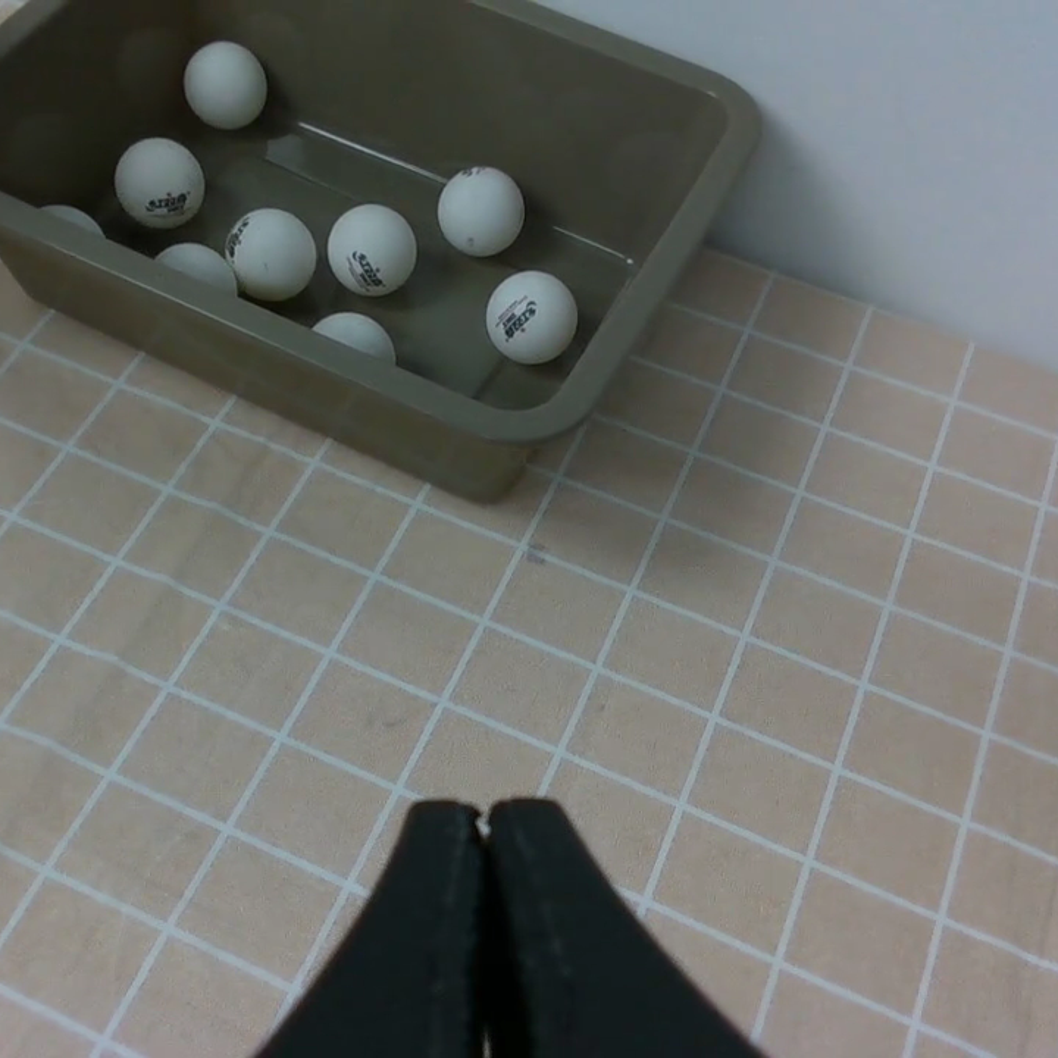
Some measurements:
Query: What is the depth value of the ball at (369, 240)?
Result: The camera sees the ball at (369, 240) at a depth of 58.3 cm.
Query: How wide do my fingers need to spread to hold the ball at (369, 240)?
Result: The width across the ball at (369, 240) works out to 4.0 cm.
